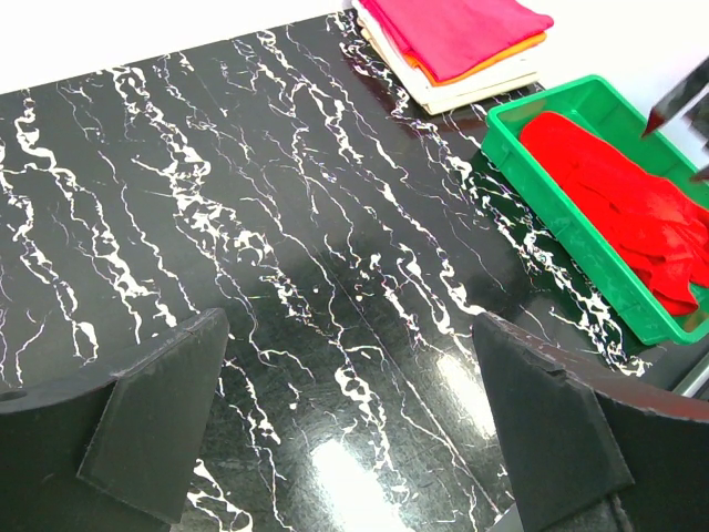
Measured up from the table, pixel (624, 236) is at 0.028 metres.
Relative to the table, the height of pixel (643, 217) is 0.045 metres.
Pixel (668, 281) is 0.025 metres above the table.
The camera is 0.436 metres above the table.
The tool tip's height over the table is 0.297 metres.
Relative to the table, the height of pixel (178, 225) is 0.000 metres.
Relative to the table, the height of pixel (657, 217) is 0.048 metres.
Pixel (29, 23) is 0.074 metres above the table.
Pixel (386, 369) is 0.000 metres above the table.
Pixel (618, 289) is 0.032 metres above the table.
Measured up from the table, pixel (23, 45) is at 0.051 metres.
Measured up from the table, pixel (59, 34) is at 0.056 metres.
